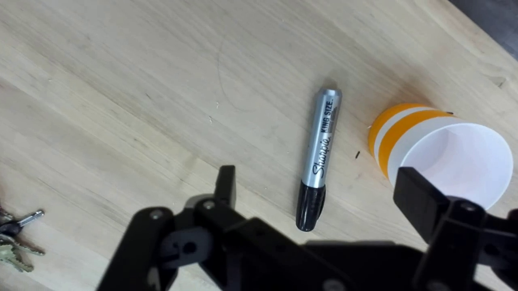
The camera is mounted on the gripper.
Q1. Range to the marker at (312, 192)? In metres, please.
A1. 0.279

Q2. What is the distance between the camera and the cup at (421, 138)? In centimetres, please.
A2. 19.2

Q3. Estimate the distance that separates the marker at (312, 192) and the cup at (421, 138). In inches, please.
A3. 4.5

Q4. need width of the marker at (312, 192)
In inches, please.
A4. 0.8

